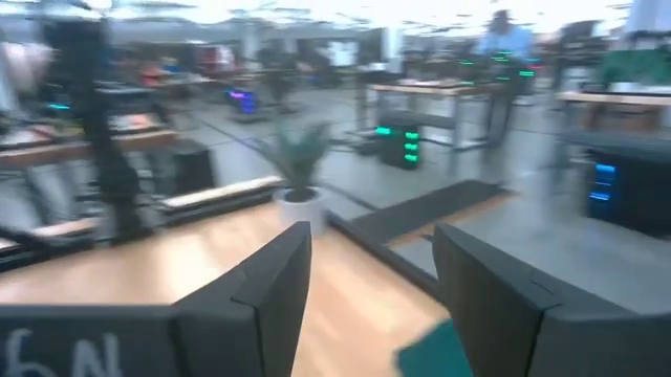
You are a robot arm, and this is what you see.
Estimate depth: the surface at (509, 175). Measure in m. about 3.509 m
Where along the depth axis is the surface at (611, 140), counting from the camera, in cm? about 255.3 cm
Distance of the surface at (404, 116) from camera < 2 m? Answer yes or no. no
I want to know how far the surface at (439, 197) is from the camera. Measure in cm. about 308.1 cm
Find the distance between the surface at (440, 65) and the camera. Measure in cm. about 408.1 cm
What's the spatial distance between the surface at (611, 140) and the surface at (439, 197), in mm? about 1337 mm
